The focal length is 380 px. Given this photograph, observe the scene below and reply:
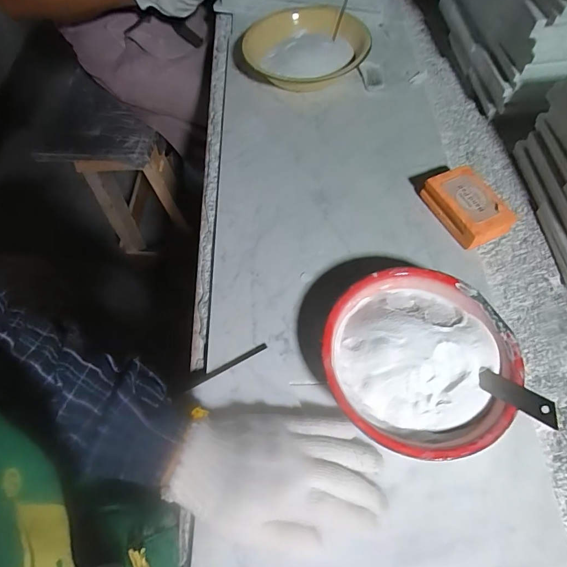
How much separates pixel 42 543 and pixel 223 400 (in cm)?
18.4

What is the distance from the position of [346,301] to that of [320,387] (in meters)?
0.09

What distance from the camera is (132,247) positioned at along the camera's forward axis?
1157 mm

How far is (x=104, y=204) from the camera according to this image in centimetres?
101.0

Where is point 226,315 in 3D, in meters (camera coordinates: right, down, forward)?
(-0.061, 0.034, 0.412)

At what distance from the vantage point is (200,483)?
0.949 feet

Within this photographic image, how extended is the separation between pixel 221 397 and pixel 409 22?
0.69 metres

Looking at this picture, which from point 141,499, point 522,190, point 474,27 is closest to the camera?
point 141,499

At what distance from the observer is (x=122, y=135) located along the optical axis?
0.82 m

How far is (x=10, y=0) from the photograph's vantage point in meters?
0.67

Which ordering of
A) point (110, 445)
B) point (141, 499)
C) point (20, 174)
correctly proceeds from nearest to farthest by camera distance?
point (110, 445), point (141, 499), point (20, 174)

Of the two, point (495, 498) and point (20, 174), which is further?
point (20, 174)

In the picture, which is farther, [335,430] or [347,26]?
[347,26]

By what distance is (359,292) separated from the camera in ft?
1.22

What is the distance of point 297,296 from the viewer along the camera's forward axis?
0.42 m

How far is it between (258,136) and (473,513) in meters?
0.49

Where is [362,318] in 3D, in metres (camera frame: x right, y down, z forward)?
(0.076, 0.033, 0.367)

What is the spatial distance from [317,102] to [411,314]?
1.221 feet

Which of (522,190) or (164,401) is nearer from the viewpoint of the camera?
(164,401)

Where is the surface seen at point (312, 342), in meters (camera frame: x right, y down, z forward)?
(0.029, 0.061, 0.394)

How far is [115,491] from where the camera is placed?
0.31 meters

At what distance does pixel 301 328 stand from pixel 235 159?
0.26 meters

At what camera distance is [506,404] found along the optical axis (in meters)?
0.31
